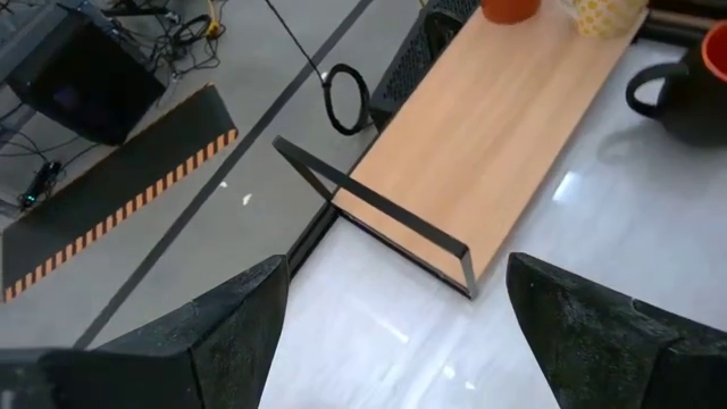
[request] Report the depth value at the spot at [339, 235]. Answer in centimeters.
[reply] Depth: 48.6 cm.
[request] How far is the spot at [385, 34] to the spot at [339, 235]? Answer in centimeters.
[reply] I get 160.2 cm.
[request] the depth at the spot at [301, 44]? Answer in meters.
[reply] The spot at [301, 44] sits about 1.975 m away.
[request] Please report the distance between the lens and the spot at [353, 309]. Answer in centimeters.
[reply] About 44.1 cm.
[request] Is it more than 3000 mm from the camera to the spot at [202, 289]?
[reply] Nope.
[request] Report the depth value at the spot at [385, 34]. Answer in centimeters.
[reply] It's roughly 180.9 cm from the lens.
